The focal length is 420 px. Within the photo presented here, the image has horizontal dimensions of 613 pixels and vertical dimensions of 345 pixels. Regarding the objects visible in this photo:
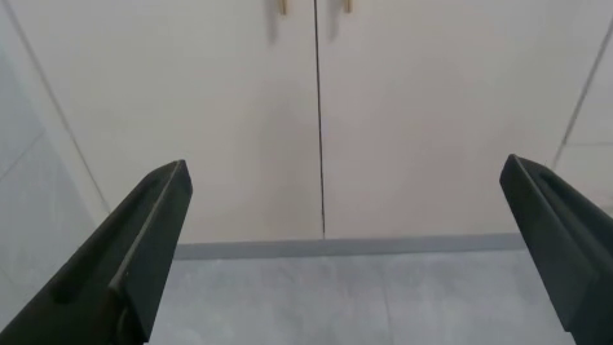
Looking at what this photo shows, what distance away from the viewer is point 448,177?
2.553 ft

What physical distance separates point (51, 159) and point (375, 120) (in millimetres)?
538

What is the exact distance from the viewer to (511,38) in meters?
0.607

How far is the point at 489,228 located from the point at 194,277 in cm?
65.5

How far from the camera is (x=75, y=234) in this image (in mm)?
758

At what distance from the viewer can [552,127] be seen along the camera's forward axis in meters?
0.708

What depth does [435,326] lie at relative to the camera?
844 mm

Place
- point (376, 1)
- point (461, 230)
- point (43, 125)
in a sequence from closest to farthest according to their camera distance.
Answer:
point (376, 1), point (43, 125), point (461, 230)

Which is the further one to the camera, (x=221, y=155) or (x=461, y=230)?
(x=461, y=230)

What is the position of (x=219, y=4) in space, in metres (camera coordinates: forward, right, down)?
(0.574, -0.116, -0.224)

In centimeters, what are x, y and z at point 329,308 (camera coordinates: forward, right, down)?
(88.6, 4.8, 29.0)

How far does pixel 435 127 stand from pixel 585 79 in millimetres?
239

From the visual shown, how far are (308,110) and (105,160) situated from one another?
362 millimetres

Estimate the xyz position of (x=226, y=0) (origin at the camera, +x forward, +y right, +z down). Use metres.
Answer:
(0.571, -0.105, -0.228)

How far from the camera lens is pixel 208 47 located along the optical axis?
611 mm

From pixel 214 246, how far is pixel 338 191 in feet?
1.117

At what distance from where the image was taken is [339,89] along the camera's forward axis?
65.8cm

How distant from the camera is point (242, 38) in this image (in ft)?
1.982

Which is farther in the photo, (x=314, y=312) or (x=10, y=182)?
(x=314, y=312)

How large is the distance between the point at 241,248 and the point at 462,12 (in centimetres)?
65.9

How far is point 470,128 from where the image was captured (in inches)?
27.86

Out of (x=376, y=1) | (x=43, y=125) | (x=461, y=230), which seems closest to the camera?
(x=376, y=1)

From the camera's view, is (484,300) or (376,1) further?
(484,300)
